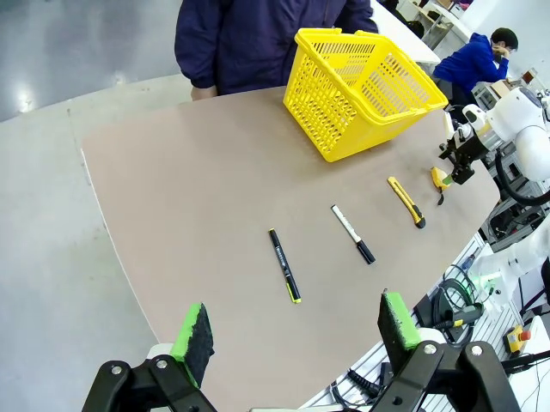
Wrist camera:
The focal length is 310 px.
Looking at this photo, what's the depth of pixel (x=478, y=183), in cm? Looks like 90.7 cm.
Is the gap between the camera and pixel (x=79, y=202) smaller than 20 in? nope
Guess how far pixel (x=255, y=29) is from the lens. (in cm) 66.0 cm or so.
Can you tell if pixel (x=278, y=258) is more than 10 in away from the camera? yep
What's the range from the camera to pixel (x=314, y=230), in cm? 57.4 cm from the camera.
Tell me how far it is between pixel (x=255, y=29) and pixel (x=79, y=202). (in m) Roughly 1.153 m in a straight line.
